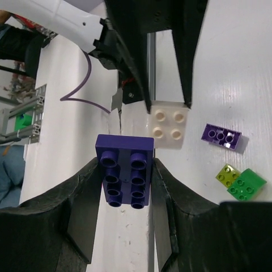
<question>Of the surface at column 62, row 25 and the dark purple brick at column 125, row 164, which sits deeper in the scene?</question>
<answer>The surface at column 62, row 25</answer>
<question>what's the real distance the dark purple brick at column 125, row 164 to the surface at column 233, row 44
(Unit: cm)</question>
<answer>40.6 centimetres</answer>
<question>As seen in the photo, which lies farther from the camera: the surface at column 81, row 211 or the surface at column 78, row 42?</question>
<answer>The surface at column 78, row 42</answer>
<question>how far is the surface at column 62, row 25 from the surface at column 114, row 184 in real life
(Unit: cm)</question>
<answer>39.2 centimetres</answer>
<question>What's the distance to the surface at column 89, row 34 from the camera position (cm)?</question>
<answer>44.2 centimetres</answer>
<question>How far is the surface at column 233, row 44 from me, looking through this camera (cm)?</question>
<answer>42.6 centimetres</answer>
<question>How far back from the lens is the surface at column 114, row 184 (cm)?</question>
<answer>14.4 centimetres</answer>
